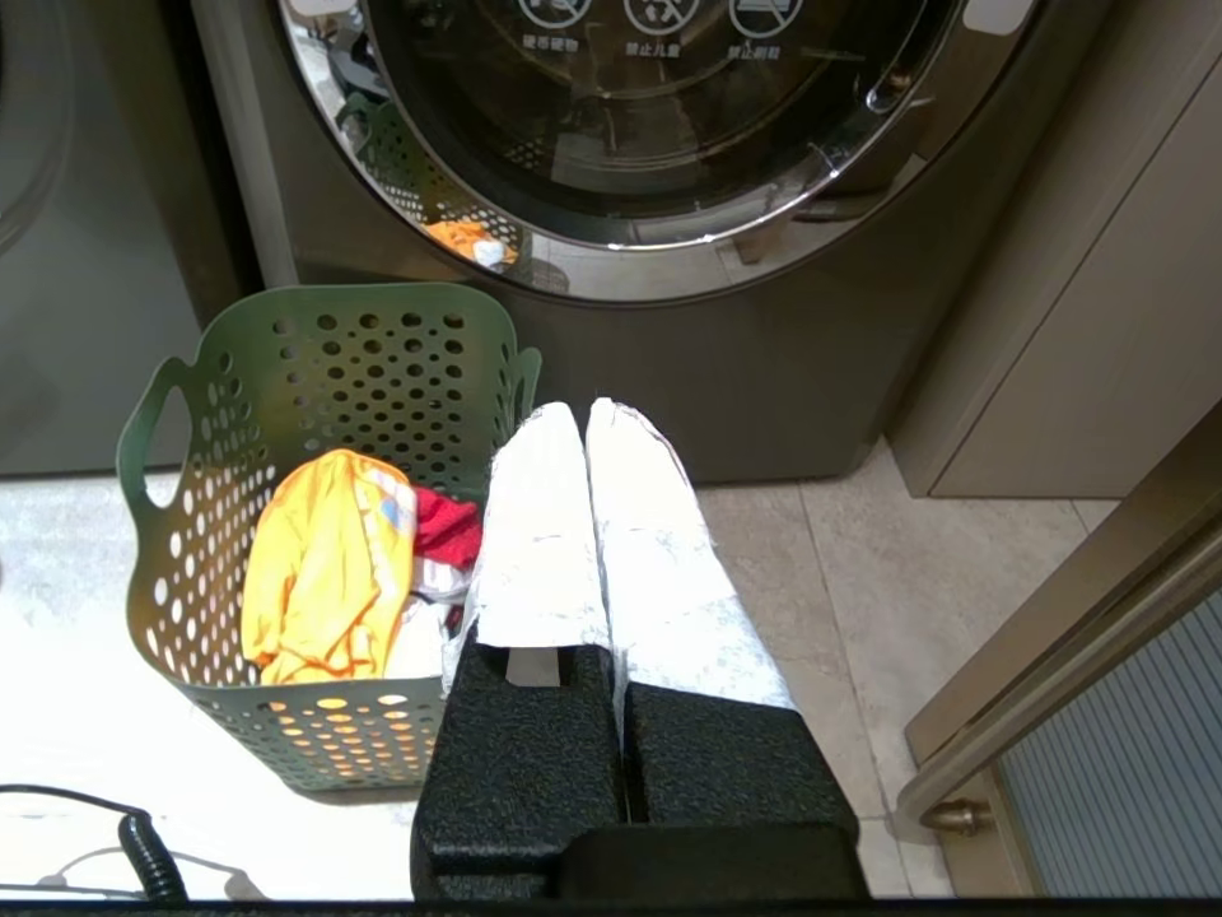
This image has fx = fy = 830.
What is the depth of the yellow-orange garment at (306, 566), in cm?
72.8
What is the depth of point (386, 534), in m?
0.755
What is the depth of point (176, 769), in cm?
73.8
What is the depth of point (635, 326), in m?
0.751
